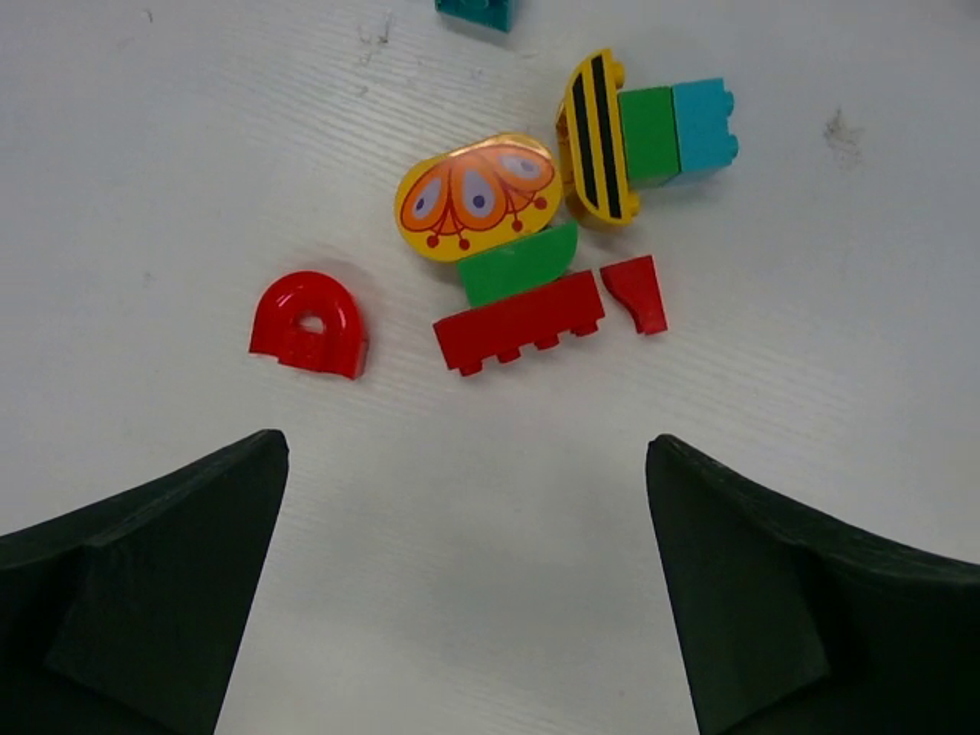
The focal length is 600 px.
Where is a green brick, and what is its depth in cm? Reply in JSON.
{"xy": [645, 111], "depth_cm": 21.6}
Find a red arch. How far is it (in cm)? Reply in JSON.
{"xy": [300, 294], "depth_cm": 24.2}
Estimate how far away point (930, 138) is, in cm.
24.7
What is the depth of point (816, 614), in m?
0.072
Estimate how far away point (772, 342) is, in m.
0.257
